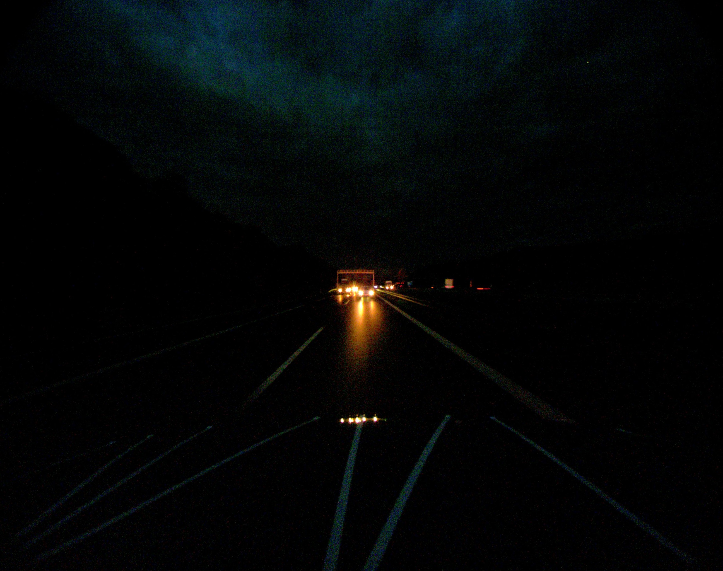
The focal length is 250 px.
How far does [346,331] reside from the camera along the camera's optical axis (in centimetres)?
918

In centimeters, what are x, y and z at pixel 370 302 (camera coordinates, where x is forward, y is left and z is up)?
(2464, -69, -133)

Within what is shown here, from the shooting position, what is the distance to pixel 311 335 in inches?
341

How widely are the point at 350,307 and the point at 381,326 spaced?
9318mm

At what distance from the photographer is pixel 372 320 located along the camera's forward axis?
11.8 metres

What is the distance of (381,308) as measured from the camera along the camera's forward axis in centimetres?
1774

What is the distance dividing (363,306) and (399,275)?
5451 millimetres

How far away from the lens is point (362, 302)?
23.6 m

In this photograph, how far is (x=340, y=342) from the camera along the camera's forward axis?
24.7ft

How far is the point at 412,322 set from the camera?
35.9 ft

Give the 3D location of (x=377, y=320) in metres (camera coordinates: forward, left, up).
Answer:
(11.87, -0.67, -1.52)

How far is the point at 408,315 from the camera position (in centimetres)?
1353

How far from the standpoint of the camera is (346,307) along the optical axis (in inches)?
765

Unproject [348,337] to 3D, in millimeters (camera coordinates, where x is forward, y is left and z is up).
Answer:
(8163, 467, -1583)
